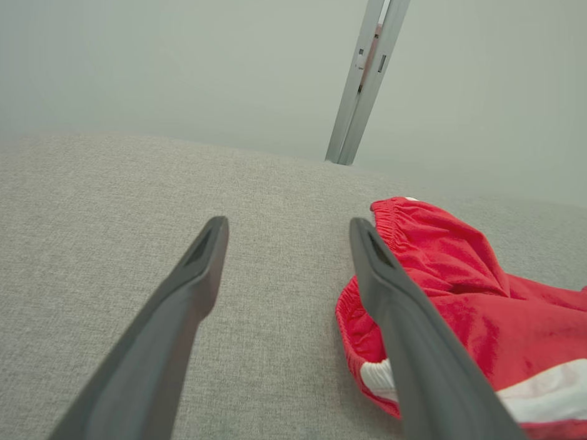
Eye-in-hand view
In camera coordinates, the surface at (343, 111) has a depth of 72cm.
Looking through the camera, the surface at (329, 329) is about 22cm away.
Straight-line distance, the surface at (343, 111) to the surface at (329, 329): 60cm.
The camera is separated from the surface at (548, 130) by 76cm.
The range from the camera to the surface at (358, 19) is 60cm.
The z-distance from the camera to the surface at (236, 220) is 29cm.
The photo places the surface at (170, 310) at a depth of 7cm.
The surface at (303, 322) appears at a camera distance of 22cm.
